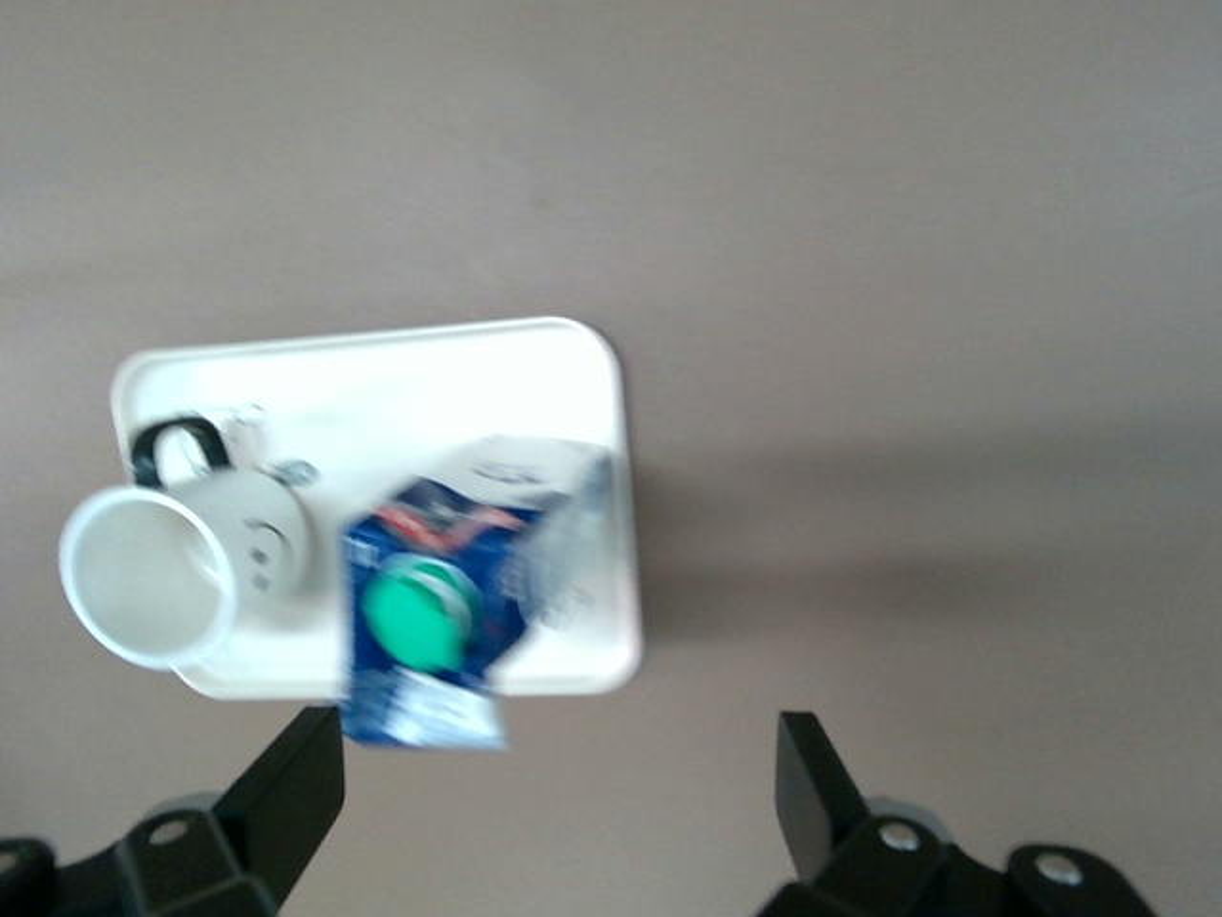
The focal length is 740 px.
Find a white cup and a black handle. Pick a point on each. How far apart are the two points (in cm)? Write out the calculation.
White cup: at (163, 564), depth ≈ 42.6 cm
Black handle: at (205, 434), depth ≈ 43.5 cm
Difference across the image ≈ 7.8 cm
Depth difference = 43.5 − 42.6 = 0.9 cm
Distance = √(difference across the image² + depth difference²) = √(7.8² + 0.9²) = 7.9 cm
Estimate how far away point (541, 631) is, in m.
0.452
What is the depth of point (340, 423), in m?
0.444
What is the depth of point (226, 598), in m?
0.380
